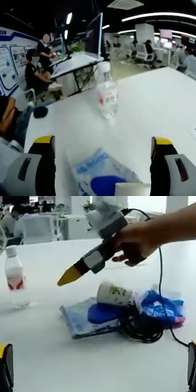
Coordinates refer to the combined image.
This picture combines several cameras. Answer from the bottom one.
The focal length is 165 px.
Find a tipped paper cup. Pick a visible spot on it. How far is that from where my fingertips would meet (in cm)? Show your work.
Where the fingertips would meet: at (91, 339), depth ≈ 12.4 cm
Tipped paper cup: at (116, 293), depth ≈ 41.2 cm
Forward = object depth - fingertip depth = 41.2 - 12.4 = 28.8 cm
Right of the fingertips ≈ 5.7 cm
Down from the fingertips ≈ -0.8 cm
Straight-line distance = sqrt(forward^2 + right^2 + down^2) = sqrt(28.8^2 + 5.7^2 + (-0.8)^2) = 29.4 cm
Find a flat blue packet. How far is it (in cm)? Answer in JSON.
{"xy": [77, 319], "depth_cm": 39.1}
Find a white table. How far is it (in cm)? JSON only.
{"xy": [87, 379], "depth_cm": 25.0}
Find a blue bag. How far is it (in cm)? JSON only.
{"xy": [163, 308], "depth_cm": 38.9}
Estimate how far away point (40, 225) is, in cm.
216.4
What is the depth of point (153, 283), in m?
0.592
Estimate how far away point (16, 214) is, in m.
2.390
